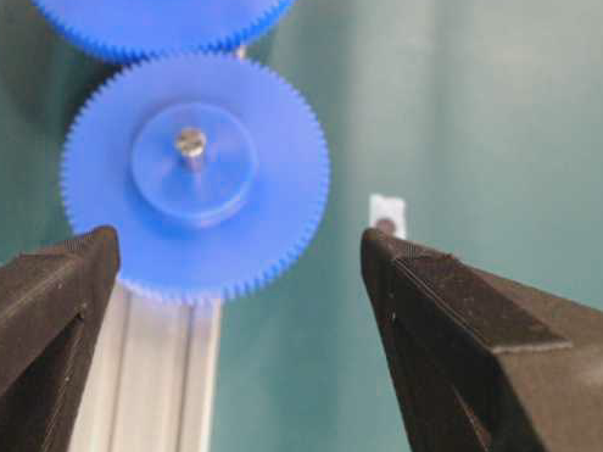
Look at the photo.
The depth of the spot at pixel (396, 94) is 43.4 centimeters.
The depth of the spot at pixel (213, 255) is 34.0 centimeters.
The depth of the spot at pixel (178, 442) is 35.2 centimeters.
